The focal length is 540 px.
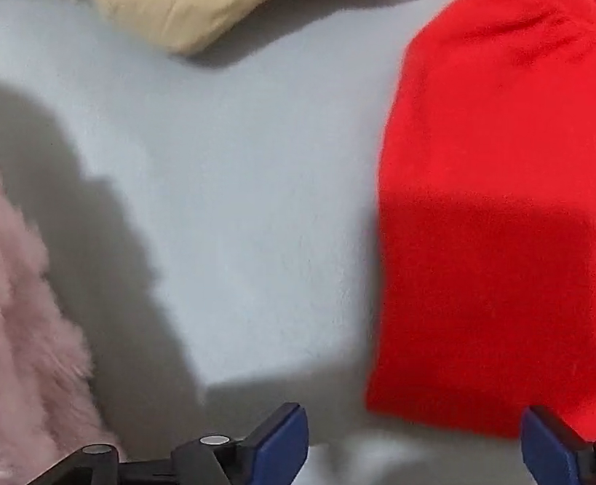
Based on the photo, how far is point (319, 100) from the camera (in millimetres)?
205

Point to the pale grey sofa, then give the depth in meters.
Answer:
(257, 197), 0.185 meters

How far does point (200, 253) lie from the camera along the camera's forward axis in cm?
17.3

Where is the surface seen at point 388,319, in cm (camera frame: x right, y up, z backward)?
(3.1, -2.6, -18.3)

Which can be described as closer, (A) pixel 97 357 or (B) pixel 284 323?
(A) pixel 97 357

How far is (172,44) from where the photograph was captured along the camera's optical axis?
164 millimetres

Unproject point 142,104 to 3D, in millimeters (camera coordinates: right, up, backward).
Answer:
(-54, 47, -175)

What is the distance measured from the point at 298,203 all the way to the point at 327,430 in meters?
0.079

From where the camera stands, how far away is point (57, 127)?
6.40 inches

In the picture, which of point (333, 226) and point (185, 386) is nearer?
point (185, 386)

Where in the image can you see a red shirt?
[548, 197]

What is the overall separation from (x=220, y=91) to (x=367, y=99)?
62mm

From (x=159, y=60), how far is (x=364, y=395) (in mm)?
138

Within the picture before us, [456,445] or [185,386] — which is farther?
[456,445]

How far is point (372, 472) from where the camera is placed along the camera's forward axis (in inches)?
7.10

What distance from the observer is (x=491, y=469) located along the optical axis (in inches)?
7.71

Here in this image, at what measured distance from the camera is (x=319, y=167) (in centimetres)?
19.7

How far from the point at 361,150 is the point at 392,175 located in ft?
0.063

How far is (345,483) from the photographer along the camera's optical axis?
0.581 feet
